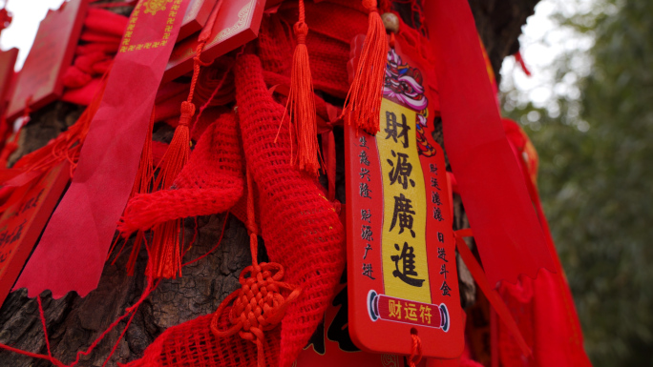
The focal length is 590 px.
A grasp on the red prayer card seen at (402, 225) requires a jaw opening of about 4.1 cm.
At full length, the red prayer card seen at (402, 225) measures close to 12.0 cm.
